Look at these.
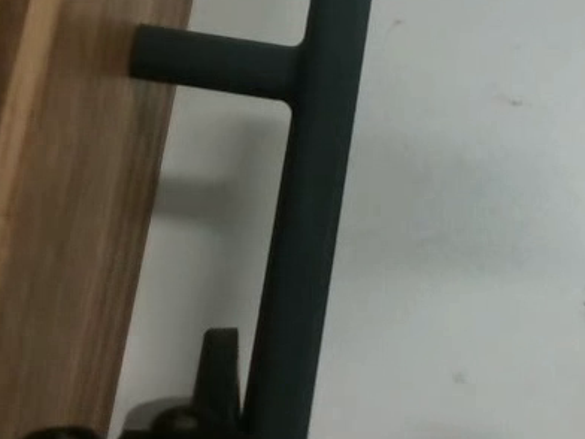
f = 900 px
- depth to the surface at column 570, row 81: 292 mm
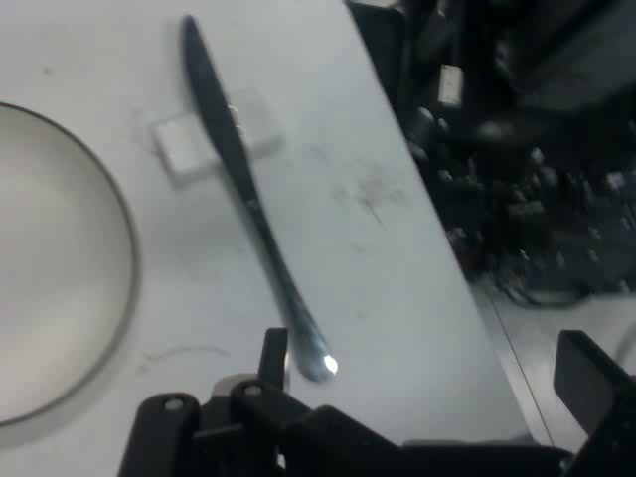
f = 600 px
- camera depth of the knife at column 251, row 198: 387 mm
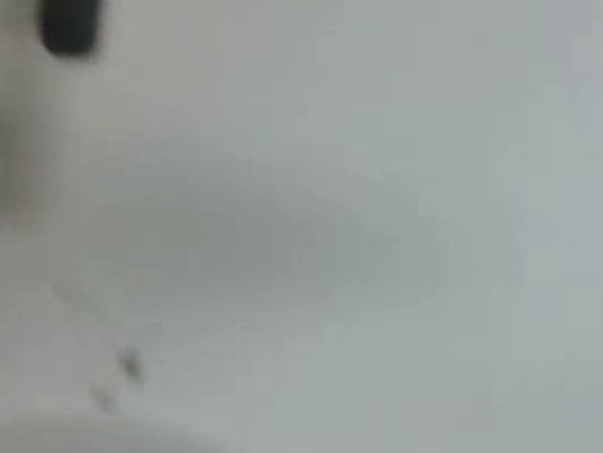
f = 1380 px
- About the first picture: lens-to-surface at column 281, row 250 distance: 212 mm
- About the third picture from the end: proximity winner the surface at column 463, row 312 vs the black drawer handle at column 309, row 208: The black drawer handle at column 309, row 208
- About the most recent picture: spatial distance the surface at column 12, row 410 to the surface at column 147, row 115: 95 mm
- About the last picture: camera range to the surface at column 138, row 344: 392 mm
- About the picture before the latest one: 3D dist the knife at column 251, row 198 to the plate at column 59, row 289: 129 mm
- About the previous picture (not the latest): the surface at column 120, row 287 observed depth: 374 mm
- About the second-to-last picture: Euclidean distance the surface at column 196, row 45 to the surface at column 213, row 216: 109 mm
